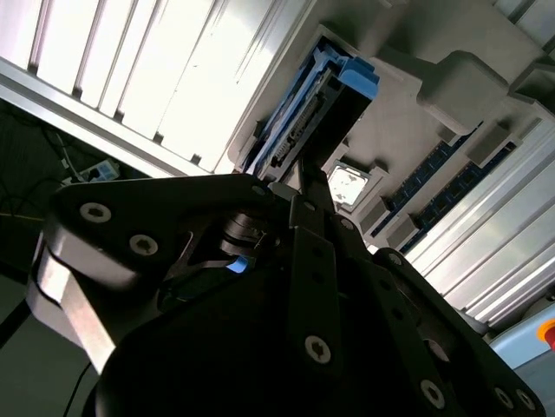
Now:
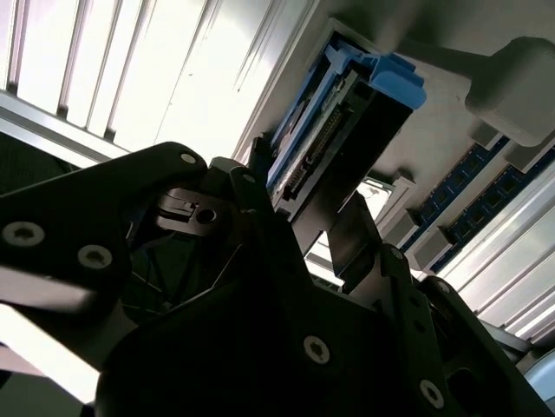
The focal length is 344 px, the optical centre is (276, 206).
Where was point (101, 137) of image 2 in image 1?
[111, 118]
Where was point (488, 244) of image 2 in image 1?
[452, 232]
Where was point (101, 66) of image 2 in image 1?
[115, 53]
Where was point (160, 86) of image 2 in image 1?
[168, 74]
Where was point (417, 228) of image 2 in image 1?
[389, 212]
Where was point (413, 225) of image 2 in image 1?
[385, 210]
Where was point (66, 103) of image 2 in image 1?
[81, 85]
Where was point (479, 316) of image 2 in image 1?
[444, 298]
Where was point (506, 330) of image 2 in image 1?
[467, 313]
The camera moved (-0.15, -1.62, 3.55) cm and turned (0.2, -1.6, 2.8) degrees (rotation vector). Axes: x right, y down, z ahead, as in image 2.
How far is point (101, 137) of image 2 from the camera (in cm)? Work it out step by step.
Same point in image 1: (111, 118)
Lens distortion: small
Without the rotation = (111, 118) rotated by (-0.2, 1.6, -2.8) degrees = (119, 128)
Parallax in x = 119 - 101 = 18 px
Pixels from centre = 119 - 276 = -157 px
Depth = (focal length · move right - pixels from centre · move ahead) / parallax = (344 · (-0.15) - (-157) · 3.55) / 18 = (-51.6 - (-557.35)) / 18 = 505.75 / 18 = 28.1 cm
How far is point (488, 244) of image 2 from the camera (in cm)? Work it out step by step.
Same point in image 1: (452, 232)
Lens distortion: small
Without the rotation = (452, 232) rotated by (-0.2, 1.6, -2.8) degrees = (465, 225)
Parallax in x = 465 - 488 = -23 px
Pixels from centre = 465 - 276 = 189 px
Depth = (focal length · move right - pixels from centre · move ahead) / parallax = (344 · (-0.15) - 189 · 3.55) / (-23) = (-51.6 - 670.95) / (-23) = -722.55 / (-23) = 31.4 cm
